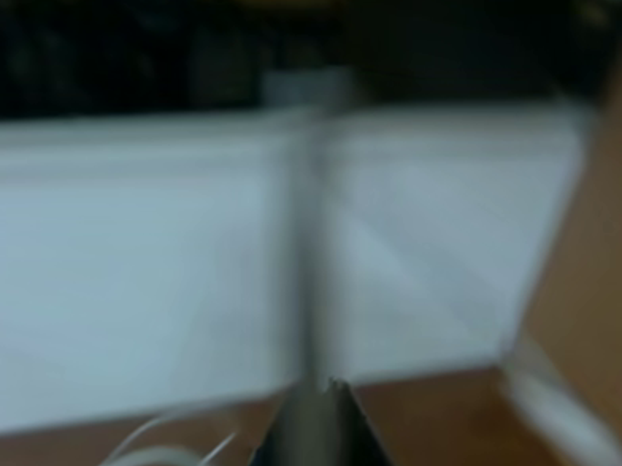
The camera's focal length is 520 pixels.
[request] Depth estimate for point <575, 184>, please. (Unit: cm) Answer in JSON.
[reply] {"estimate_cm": 58.6}
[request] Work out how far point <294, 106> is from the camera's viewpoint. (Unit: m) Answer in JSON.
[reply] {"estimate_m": 0.491}
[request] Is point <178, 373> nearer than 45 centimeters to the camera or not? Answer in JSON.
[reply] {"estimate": false}
